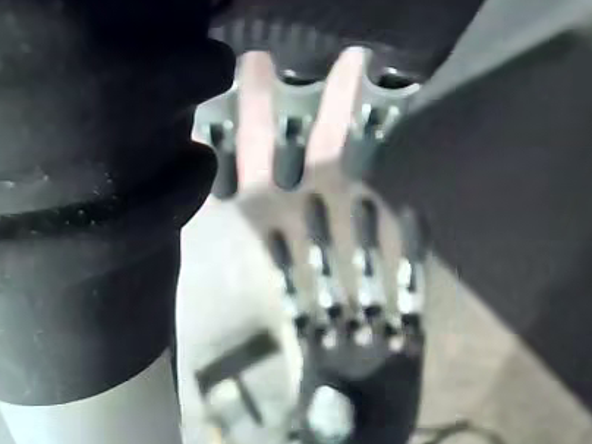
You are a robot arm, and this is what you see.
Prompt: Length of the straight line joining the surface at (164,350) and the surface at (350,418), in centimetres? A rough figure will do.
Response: About 18 cm

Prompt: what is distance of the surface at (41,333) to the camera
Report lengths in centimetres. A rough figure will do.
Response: About 12 cm

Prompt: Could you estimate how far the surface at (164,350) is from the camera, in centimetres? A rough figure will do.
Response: About 15 cm

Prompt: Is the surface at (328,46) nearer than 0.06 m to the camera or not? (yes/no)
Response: No

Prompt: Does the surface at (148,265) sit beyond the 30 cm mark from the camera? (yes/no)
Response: No

